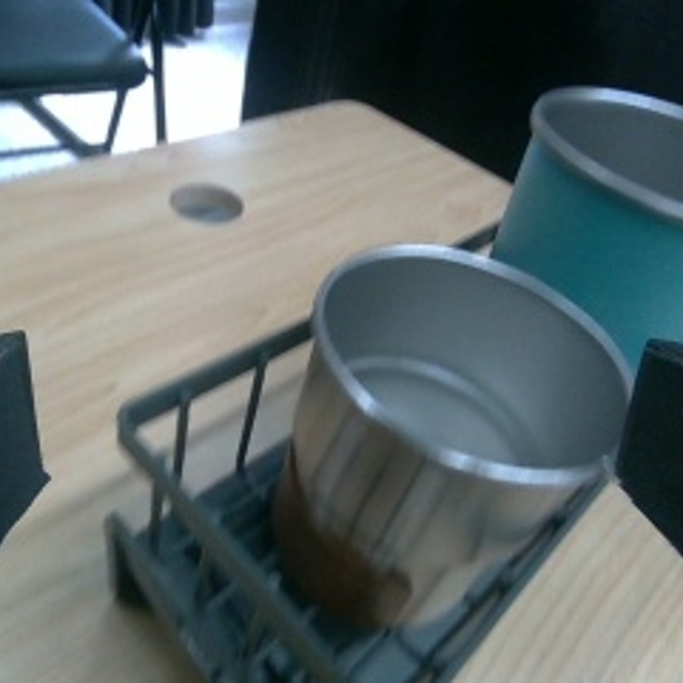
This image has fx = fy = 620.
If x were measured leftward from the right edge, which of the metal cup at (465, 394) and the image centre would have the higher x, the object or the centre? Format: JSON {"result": "the centre"}
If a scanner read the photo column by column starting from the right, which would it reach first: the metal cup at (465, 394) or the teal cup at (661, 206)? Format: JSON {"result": "the teal cup"}
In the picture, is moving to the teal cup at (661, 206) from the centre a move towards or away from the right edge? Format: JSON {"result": "towards"}
